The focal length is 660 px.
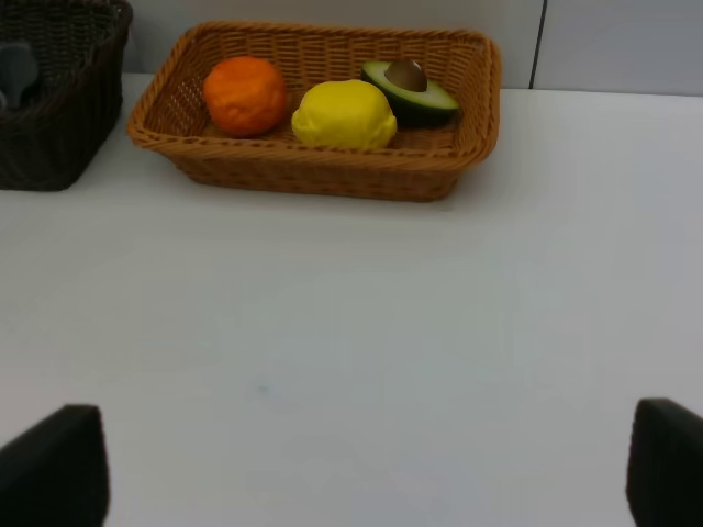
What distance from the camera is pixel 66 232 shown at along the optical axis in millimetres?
551

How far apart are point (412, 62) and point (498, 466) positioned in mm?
362

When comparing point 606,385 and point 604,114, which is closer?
point 606,385

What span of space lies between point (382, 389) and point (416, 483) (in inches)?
2.64

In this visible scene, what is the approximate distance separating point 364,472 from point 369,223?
8.56 inches

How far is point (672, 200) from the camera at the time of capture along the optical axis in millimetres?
539

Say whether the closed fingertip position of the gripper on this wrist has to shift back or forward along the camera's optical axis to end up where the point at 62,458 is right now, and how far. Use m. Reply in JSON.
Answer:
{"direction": "back", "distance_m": 0.021}

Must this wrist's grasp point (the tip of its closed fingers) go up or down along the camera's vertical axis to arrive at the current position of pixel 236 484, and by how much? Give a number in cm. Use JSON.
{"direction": "down", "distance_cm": 9.6}

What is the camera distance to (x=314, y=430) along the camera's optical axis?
0.41 m

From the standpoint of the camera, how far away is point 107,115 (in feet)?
2.02

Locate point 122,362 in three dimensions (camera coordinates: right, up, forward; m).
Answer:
(-0.156, -0.065, 0.456)

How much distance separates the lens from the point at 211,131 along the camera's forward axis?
62.0cm

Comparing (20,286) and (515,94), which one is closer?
(20,286)

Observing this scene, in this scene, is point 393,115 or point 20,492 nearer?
point 20,492

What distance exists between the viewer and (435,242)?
52.3 cm

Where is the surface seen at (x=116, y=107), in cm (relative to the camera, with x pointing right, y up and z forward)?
(-22.2, 15.3, 63.5)

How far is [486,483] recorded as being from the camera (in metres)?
0.38

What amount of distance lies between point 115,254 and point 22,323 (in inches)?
3.36

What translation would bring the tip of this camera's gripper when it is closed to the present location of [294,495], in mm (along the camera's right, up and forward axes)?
(-37, -101, 265)

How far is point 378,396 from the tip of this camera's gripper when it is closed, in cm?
31.3

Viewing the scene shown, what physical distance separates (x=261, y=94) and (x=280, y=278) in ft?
0.56

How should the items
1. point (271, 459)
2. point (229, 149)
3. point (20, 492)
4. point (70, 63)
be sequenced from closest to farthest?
point (20, 492), point (271, 459), point (229, 149), point (70, 63)

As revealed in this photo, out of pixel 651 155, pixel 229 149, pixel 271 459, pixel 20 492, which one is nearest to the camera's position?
pixel 20 492

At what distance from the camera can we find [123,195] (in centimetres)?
58.0

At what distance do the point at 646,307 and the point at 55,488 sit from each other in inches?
17.50

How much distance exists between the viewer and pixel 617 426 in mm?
404

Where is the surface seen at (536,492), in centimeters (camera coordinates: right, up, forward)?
(10.6, -12.7, 37.9)
